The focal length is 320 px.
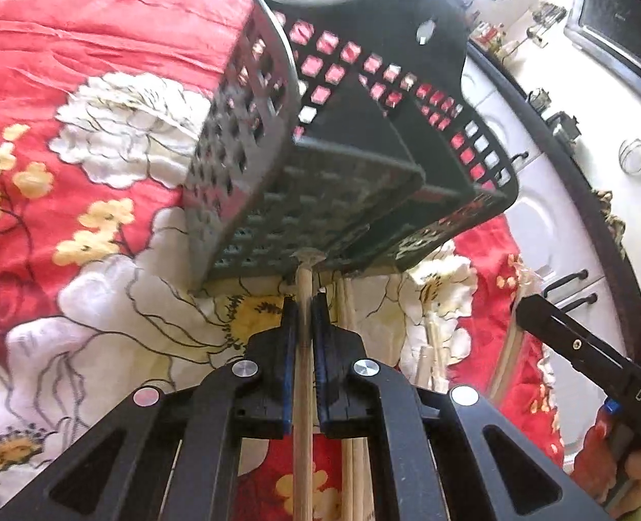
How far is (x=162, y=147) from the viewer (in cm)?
16.5

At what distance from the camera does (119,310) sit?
116mm

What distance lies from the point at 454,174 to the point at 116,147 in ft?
0.620

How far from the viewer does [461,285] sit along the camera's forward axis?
28.0cm

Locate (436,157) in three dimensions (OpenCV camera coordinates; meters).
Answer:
(0.063, -0.054, 0.155)

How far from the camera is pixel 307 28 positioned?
11.0 centimetres

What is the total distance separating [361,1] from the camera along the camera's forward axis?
0.329ft

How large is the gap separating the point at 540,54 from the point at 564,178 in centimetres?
149.8

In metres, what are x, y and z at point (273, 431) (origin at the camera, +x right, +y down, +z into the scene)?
(-0.011, 0.042, 0.068)

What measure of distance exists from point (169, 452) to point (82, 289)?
8.5 centimetres

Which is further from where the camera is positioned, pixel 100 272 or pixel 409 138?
pixel 409 138

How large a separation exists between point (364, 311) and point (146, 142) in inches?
6.77

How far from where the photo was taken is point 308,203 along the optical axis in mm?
108

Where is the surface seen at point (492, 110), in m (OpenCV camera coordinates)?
(0.598, -0.494, 0.873)

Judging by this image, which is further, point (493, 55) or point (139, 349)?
point (493, 55)

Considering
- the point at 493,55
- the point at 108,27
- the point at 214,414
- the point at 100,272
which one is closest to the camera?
the point at 214,414

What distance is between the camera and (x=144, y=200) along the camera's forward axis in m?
0.150

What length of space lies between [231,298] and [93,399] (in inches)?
3.33

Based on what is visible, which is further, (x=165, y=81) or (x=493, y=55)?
(x=493, y=55)

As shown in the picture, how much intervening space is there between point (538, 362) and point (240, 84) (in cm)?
44.9

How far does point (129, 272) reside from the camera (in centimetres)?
12.4

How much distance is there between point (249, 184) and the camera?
93 millimetres

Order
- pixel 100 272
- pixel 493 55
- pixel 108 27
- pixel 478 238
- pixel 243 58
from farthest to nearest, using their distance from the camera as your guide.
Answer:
pixel 493 55 > pixel 478 238 > pixel 108 27 > pixel 100 272 > pixel 243 58
